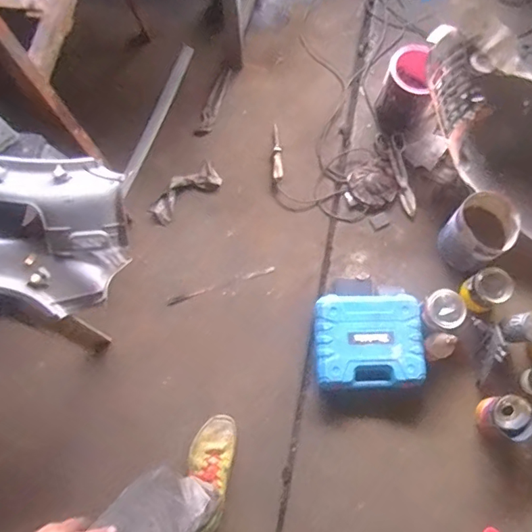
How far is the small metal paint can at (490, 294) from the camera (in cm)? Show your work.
Edge pixels: (466, 307), (512, 278)
Physical size across the line of sight ~ 14.9 cm
Apparent size = sqrt((512 - 466)**2 + (307 - 278)**2) = 54 px
Focal length ~ 490 px
Distance from the camera = focal length * physical size / apparent size = 490 * 14.9 / 54 = 135.2 cm
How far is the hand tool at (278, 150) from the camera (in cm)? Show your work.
Edge pixels: (276, 124), (278, 183)
Physical size across the line of sight ~ 17.4 cm
Apparent size = sqrt((278 - 276)**2 + (183 - 124)**2) = 59 px
Distance from the camera = focal length * physical size / apparent size = 490 * 17.4 / 59 = 144.5 cm
